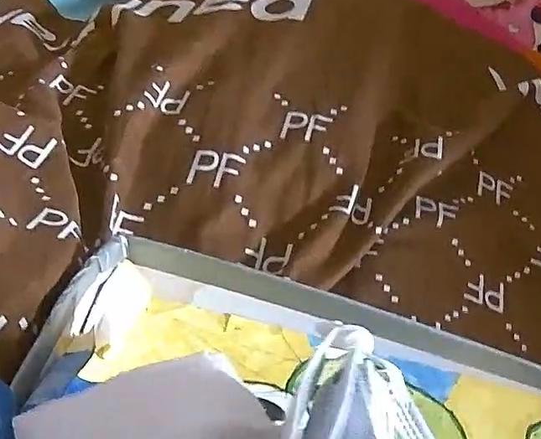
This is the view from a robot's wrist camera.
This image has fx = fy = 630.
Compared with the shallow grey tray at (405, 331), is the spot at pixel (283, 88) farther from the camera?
yes

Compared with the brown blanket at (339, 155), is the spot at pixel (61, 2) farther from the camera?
yes

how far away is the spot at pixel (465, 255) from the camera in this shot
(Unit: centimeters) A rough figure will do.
44 centimeters

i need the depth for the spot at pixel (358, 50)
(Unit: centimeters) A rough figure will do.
52 centimeters

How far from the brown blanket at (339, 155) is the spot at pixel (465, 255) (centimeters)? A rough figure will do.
11 centimeters

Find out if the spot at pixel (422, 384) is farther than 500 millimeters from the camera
no

